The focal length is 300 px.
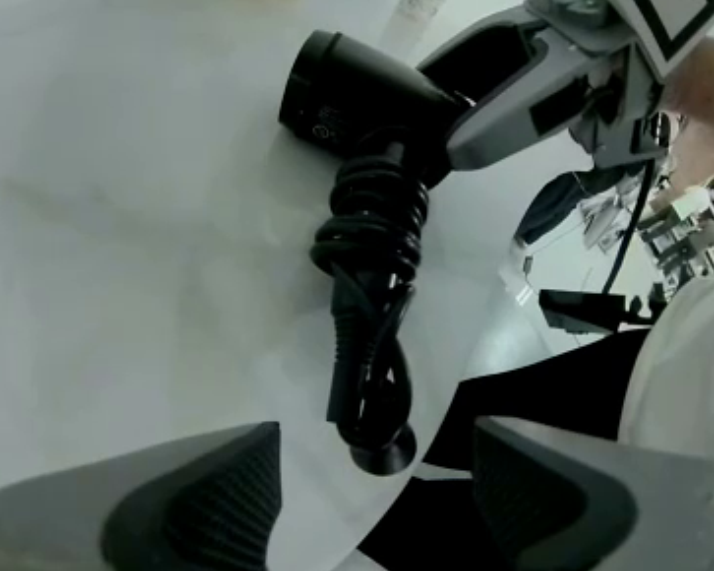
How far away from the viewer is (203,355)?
12.5 centimetres

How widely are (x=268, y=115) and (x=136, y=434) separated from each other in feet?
0.69

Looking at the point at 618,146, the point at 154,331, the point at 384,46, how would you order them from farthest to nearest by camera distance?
the point at 384,46, the point at 618,146, the point at 154,331

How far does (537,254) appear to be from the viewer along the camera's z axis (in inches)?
65.32

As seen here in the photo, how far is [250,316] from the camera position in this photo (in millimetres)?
142

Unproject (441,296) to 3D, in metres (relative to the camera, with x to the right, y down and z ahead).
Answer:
(0.055, 0.007, 0.188)

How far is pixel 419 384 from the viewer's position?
0.530 ft

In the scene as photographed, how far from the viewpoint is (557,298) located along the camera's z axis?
300 mm

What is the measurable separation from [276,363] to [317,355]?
0.02 metres

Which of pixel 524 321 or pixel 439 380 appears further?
pixel 524 321

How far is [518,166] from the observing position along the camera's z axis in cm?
29.6

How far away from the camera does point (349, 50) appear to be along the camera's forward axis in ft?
0.46

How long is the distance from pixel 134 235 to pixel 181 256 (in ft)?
0.09

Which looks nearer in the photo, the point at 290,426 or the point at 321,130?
the point at 290,426

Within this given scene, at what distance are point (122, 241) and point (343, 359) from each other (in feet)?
0.39

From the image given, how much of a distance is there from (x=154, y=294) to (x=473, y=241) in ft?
0.69

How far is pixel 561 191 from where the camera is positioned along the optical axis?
1188mm

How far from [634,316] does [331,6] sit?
543 mm

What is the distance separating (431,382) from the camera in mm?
165

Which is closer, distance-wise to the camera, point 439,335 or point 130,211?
point 130,211

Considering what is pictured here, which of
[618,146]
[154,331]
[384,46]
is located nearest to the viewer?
[154,331]

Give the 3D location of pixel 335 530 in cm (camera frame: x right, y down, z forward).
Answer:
(-1.1, 12.2, 12.4)

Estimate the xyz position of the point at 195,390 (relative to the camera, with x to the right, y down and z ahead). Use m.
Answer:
(-0.071, 0.047, 0.119)
